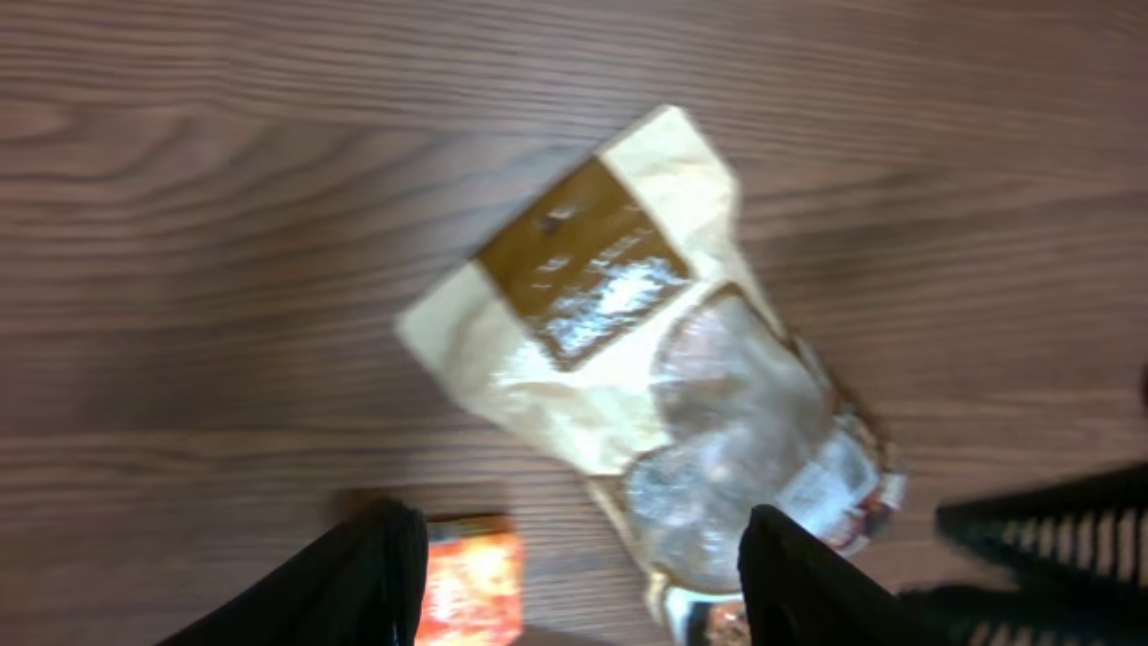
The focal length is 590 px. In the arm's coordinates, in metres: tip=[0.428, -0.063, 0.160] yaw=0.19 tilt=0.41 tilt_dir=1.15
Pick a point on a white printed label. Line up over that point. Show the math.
White printed label: at (831, 485)
Going straight down, the gripper lands at: (482, 355)
Offset right in the picture ~ 0.151 m
Offset up in the picture ~ -0.058 m
Picture right, in the arm's axes = (cos(yaw), sin(yaw)) = (cos(0.19), sin(0.19)) = (0.982, 0.189)
Picture up, in the arm's axes = (-sin(yaw), cos(yaw)) = (-0.189, 0.982)
Move = offset right * picture right + offset up * picture up = 0.151 * (0.982, 0.189) + (-0.058) * (-0.189, 0.982) = (0.159, -0.028) m
New position = tip + move = (0.428, -0.063) + (0.159, -0.028) = (0.587, -0.091) m
Distance to move = sqrt(0.159**2 + (-0.028)**2) = 0.161 m
Lined up before the move (within 0.02 m)? 0.161 >= 0.02, so no
